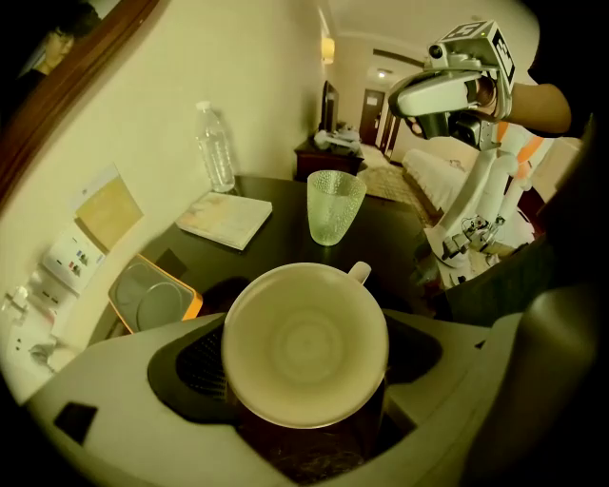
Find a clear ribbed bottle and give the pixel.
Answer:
(216, 147)

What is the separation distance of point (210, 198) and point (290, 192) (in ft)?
0.62

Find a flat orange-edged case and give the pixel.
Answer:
(151, 301)

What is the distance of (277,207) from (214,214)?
0.421 ft

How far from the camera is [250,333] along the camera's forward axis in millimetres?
83

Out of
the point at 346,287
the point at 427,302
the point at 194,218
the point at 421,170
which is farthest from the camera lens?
the point at 421,170

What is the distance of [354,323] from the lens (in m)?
0.08

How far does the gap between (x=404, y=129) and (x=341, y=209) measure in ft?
13.50

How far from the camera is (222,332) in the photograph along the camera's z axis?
0.07 m

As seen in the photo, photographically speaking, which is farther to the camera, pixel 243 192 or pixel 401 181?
pixel 401 181

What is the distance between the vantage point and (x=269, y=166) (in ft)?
2.23

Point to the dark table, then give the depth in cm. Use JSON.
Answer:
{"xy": [276, 243], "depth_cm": 23.4}

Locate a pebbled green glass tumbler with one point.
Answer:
[334,204]

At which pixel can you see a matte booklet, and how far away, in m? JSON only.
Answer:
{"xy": [225, 218], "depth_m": 0.249}

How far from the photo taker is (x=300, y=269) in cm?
10.0

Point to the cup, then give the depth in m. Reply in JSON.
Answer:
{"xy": [304, 344], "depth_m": 0.093}

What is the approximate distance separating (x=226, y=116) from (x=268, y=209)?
35.3 centimetres

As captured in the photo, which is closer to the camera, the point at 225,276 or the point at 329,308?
the point at 329,308

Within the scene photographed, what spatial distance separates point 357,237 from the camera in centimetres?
24.7

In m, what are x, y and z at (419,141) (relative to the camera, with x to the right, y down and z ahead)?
(2.713, -2.285, 2.311)

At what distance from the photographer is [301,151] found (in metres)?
0.94

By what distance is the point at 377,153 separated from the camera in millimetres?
3580

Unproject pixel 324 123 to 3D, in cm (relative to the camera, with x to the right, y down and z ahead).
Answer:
(20.1, -94.9, 95.3)
